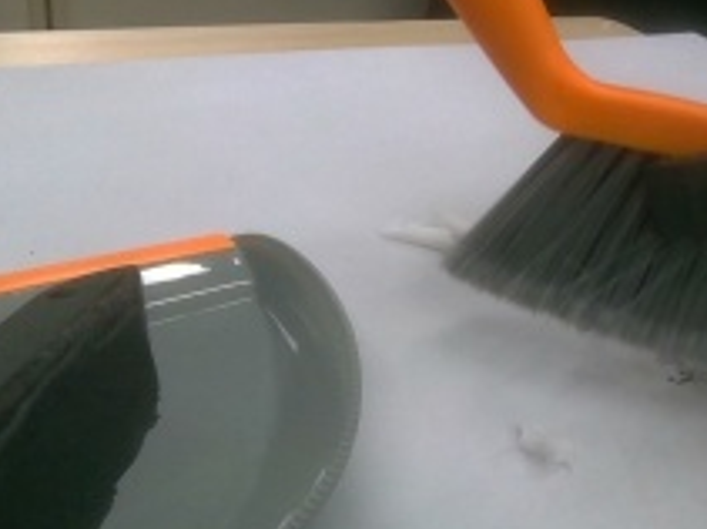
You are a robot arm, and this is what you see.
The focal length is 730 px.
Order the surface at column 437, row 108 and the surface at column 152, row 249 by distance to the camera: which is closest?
The surface at column 152, row 249
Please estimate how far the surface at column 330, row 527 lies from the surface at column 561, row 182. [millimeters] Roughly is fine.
124mm
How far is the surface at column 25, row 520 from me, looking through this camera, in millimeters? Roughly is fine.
65mm
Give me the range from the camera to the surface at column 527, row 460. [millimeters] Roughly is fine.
219mm
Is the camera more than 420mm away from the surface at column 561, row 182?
Nope
